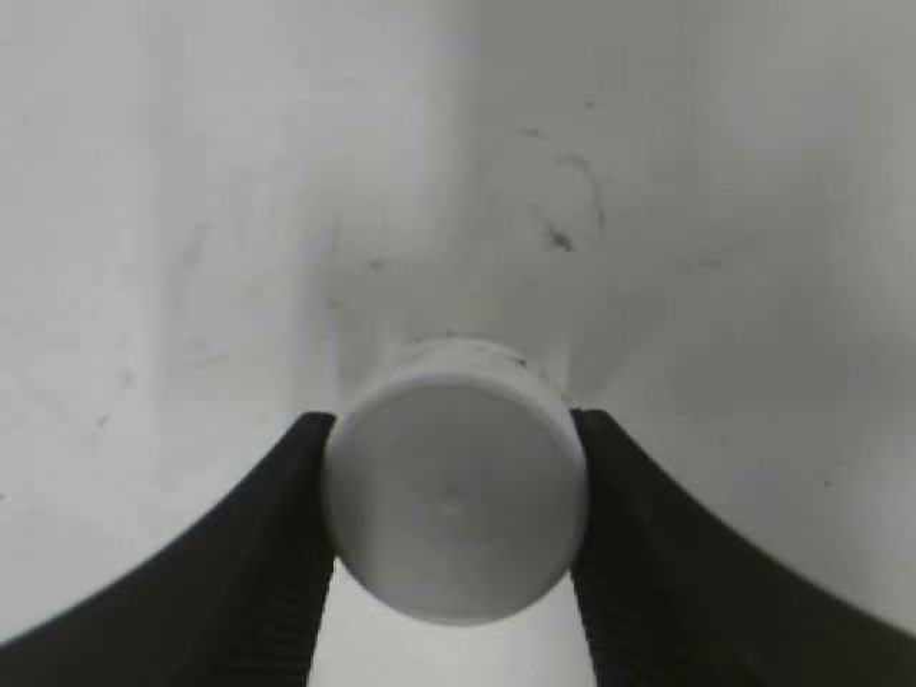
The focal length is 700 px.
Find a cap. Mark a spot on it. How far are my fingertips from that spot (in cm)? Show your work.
Where the fingertips would meet: pixel (455, 465), depth ≈ 12.1 cm
Cap: pixel (455, 498), depth ≈ 9.3 cm
Forward = object depth − fingertip depth = 9.3 − 12.1 = -2.8 cm
Right of the fingertips ≈ 0.0 cm
Down from the fingertips ≈ -0.2 cm
Straight-line distance = √(forward² + right² + down²) = √((-2.8)² + 0.0² + (-0.2)²) = 2.8 cm
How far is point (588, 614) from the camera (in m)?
0.106
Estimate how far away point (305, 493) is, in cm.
9.4
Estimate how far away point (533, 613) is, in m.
0.147
